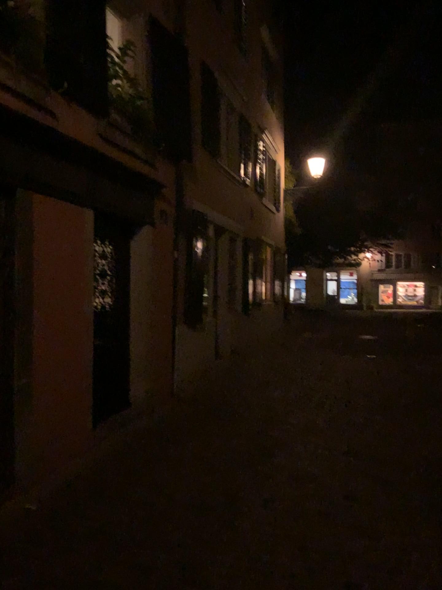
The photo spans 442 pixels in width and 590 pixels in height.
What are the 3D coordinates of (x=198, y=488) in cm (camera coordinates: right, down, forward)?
(-16, 142, 349)

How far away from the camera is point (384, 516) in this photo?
10.0 ft

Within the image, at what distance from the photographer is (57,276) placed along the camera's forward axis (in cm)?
387

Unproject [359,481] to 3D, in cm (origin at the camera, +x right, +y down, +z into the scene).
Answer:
(100, 139, 355)

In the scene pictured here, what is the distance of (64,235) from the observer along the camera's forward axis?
3.95 meters

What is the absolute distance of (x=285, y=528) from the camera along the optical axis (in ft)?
9.71

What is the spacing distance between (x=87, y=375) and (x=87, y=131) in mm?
2104

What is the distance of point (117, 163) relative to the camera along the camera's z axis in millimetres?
4691

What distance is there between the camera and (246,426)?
4828mm

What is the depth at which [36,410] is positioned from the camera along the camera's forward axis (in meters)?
3.64

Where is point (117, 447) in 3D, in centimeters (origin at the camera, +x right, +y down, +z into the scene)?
(-88, 135, 420)

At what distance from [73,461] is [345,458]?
218 centimetres

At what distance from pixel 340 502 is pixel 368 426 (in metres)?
1.67

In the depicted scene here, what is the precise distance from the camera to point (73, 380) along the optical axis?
4102 mm

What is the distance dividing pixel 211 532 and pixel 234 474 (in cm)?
79

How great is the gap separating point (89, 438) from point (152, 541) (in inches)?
67.7

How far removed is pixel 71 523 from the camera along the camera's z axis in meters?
3.00
